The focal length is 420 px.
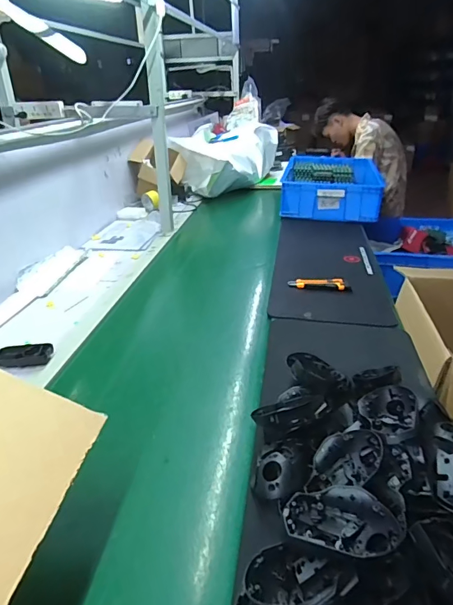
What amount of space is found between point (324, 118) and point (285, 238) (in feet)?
3.40

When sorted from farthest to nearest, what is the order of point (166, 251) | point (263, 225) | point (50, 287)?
point (263, 225)
point (166, 251)
point (50, 287)

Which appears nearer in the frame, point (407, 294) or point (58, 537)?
point (58, 537)

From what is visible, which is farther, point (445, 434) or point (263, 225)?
point (263, 225)

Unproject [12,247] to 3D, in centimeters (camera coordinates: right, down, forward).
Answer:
(-57.3, -14.6, 112.2)

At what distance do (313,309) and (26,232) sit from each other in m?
0.82

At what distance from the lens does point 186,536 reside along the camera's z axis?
523mm

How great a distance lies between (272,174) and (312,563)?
225.4 cm

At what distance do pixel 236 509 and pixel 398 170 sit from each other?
7.119 feet

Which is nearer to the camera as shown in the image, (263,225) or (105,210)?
(105,210)

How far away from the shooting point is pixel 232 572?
47.9 centimetres

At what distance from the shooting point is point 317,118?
2220 mm

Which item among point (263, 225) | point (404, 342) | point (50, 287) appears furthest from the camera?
point (263, 225)

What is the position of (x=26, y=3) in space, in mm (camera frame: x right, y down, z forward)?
(-953, -1426, 2002)

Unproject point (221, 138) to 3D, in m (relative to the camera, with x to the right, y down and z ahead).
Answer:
(-0.026, -0.893, 2.296)

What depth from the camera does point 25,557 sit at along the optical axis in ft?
1.17

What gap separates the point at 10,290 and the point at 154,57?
83.8cm

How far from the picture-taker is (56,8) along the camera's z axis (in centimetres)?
201.4

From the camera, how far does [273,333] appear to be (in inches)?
37.62

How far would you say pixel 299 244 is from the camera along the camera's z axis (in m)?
1.41

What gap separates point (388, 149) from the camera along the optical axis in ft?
7.14

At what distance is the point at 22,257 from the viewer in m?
1.17

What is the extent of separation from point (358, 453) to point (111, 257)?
1.03m
